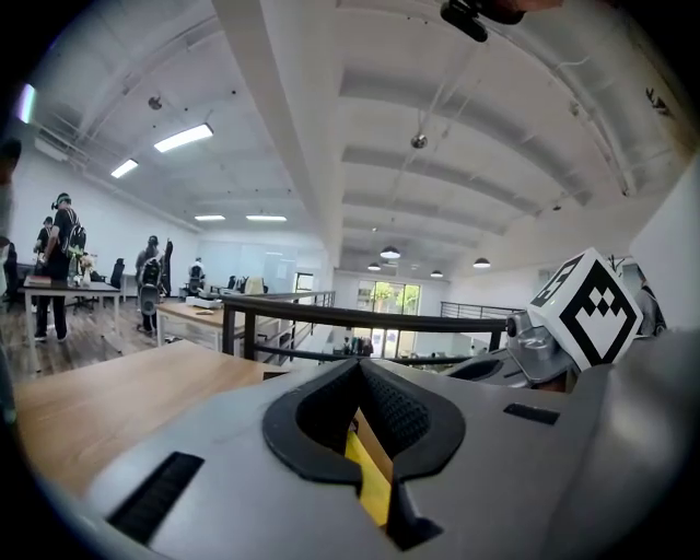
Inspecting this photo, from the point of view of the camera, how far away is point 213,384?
0.37 meters

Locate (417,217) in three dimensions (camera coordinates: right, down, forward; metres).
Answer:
(1.942, -1.905, 4.684)

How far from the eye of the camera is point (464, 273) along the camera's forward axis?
233.69 inches

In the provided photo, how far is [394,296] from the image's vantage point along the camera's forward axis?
5.95 m

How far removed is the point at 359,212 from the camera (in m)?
4.97

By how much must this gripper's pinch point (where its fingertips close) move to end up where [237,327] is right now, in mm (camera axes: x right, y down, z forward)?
(-776, 267, 837)

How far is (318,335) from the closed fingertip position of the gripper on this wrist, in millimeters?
3571

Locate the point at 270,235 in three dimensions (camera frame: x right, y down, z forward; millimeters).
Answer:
(-2728, -1447, 5031)

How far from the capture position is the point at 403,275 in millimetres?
6138

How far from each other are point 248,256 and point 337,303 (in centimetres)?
338.9

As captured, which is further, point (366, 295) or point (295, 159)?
point (366, 295)

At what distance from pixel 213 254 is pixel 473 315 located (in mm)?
9560

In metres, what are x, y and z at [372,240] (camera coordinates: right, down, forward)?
(0.698, -1.455, 5.970)

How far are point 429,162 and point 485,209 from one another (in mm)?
2495

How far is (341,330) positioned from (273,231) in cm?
420.7

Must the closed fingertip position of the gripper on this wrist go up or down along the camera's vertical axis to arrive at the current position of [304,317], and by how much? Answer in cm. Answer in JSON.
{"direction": "down", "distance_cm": 11.8}

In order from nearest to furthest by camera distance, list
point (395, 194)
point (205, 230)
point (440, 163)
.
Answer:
point (440, 163), point (395, 194), point (205, 230)

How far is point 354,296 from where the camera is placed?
591.3 cm

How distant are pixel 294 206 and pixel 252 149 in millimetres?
2198

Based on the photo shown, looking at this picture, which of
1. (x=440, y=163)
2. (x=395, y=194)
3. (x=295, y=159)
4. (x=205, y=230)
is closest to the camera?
(x=295, y=159)

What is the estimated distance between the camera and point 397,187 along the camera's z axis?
11.516 ft

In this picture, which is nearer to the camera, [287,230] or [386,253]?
[386,253]

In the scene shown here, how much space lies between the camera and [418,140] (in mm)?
1469

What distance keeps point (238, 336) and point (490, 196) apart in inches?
195.20

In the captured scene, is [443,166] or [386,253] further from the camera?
[386,253]

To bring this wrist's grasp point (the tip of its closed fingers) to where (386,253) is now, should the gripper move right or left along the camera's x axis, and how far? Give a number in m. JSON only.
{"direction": "right", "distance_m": 0.844}

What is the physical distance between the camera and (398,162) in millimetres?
2818
